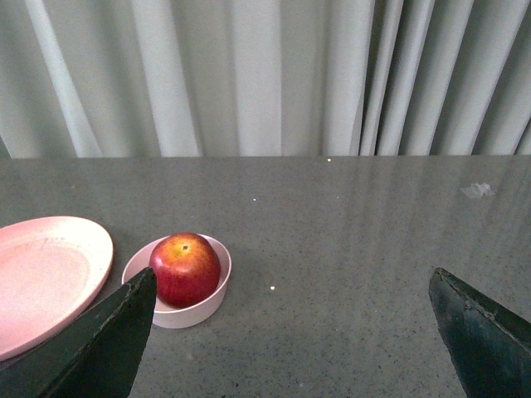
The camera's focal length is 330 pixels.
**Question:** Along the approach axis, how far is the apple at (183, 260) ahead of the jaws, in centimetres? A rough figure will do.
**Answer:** Approximately 19 cm.

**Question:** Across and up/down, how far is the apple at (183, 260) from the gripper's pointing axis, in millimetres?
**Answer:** Move the gripper 93 mm left and 152 mm down.

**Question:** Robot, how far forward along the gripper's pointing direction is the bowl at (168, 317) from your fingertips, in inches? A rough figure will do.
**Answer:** Around 6 in forward.

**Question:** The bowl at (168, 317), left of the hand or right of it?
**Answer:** That's left.

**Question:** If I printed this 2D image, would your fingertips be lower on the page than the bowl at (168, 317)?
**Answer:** No.

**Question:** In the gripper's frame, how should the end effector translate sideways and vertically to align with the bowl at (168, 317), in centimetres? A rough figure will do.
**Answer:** Aligning the claw with the bowl at (168, 317) in gripper coordinates takes 11 cm left and 20 cm down.

